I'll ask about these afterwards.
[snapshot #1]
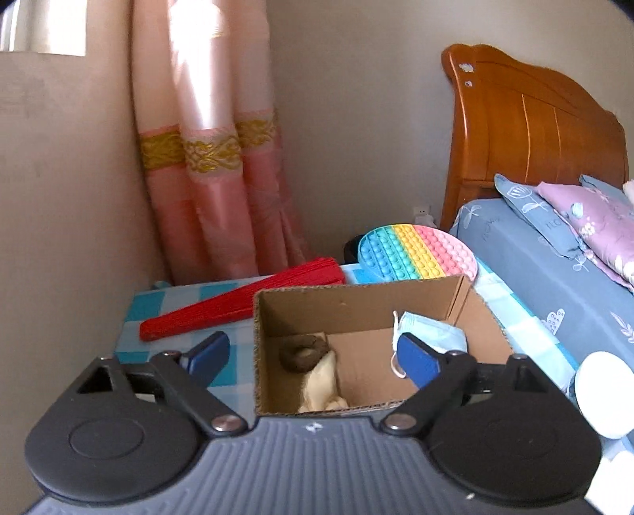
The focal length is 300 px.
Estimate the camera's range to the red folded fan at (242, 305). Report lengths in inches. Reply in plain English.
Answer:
Maybe 14 inches.
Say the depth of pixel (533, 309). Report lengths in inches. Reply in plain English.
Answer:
Close to 25 inches.
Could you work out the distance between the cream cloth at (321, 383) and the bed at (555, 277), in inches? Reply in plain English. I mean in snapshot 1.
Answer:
That's roughly 28 inches.
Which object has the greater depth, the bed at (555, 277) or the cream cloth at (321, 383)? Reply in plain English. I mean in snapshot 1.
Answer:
The more distant is the bed.
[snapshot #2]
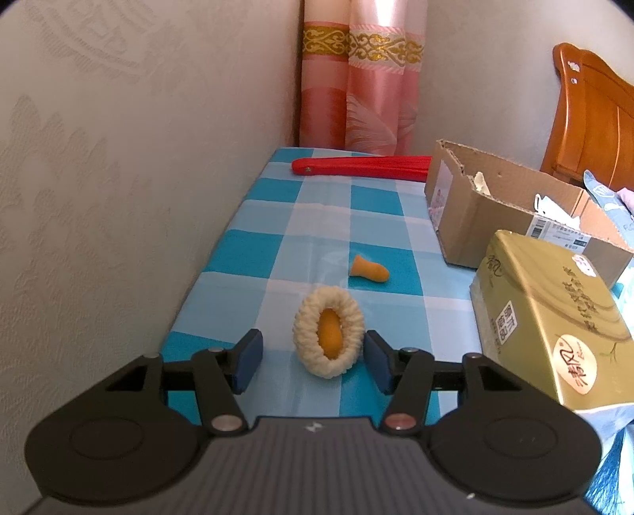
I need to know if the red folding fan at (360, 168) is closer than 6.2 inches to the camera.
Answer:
No
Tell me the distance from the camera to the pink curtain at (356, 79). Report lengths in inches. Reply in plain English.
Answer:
It's 16 inches away.
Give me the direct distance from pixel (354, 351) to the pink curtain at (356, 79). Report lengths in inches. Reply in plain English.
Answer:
Around 18 inches, point to point.
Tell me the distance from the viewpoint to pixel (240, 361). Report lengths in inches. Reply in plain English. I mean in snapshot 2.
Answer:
Around 4 inches.
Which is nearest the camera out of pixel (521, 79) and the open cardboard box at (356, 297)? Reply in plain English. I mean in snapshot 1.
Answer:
It looks like the open cardboard box at (356, 297) is nearer.
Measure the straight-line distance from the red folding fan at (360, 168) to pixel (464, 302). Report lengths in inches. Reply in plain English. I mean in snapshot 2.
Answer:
roughly 8 inches
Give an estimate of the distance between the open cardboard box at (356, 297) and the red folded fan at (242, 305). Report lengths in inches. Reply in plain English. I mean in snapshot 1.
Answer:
approx 6 inches
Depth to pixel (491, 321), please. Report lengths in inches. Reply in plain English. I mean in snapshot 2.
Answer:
About 6 inches.
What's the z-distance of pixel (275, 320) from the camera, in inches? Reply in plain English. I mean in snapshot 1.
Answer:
12 inches, roughly.
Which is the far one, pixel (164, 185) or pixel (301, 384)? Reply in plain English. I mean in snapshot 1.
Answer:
Pixel (164, 185) lies farther out.
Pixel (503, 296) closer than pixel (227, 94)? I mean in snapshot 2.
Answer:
Yes
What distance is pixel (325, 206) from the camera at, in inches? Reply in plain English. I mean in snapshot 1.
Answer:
Maybe 43 inches.
